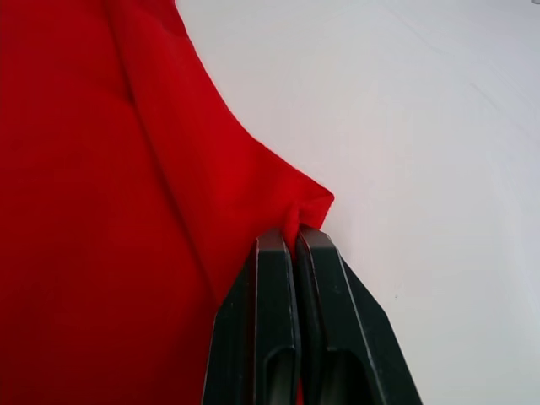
Query: The point at column 231, row 127: more than 6 cm from the lens or not? Yes or no?
Result: Yes.
Query: Tell me: the point at column 256, row 257 or the point at column 161, row 185, which is nearer the camera?
Result: The point at column 256, row 257.
Query: What is the depth value of the point at column 324, row 284 in cm?
Result: 6.4 cm.
Query: I need the actual distance from the point at column 298, row 269 to the point at column 161, row 185, not the on-screen one. Give it in cm.
Result: 6.8 cm.
Query: If you stretched a string from the point at column 324, row 284 straight to the point at column 265, row 158, how long would it be in cm?
Result: 6.8 cm.
Query: So which is further, the point at column 265, row 158 or the point at column 298, row 269?
Result: The point at column 265, row 158.
Query: Tell me the distance from the viewpoint to the point at column 257, row 270. Give it in cm.
Result: 6.8 cm.
Query: Find the distance between the point at column 256, row 257 and the point at column 257, row 270. Give it in cm.
Result: 0.4 cm.
